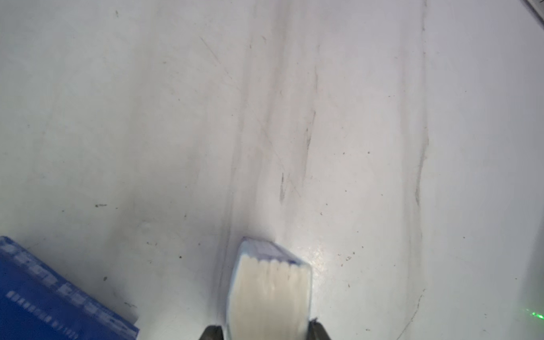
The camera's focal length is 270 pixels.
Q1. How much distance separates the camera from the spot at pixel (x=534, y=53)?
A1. 26 centimeters

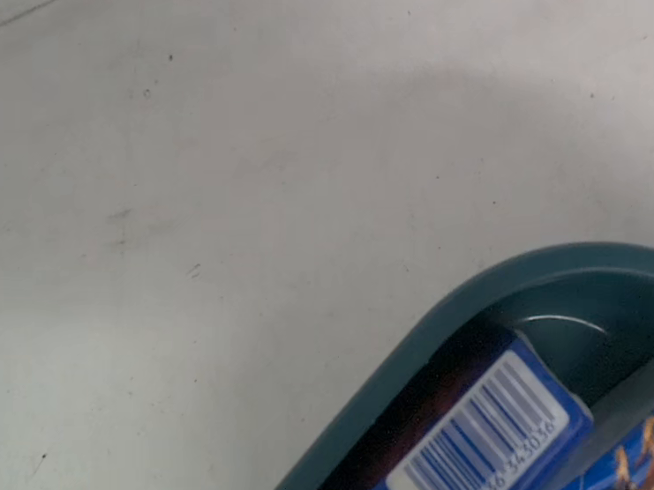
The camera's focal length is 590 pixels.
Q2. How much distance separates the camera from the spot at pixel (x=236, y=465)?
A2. 19 centimeters

